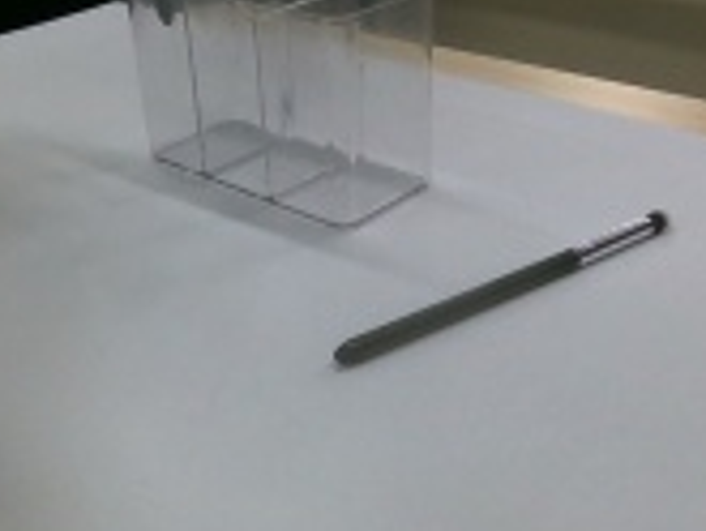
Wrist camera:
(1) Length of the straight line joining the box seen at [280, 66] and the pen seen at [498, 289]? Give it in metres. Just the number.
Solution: 0.118
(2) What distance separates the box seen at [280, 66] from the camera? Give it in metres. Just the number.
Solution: 0.351
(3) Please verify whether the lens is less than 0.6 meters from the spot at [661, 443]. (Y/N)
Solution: Y.
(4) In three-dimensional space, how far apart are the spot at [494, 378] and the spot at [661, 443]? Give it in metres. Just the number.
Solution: 0.052
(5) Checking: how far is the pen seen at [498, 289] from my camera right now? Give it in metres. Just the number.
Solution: 0.318
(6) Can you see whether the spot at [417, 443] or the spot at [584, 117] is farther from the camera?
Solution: spot at [584, 117]
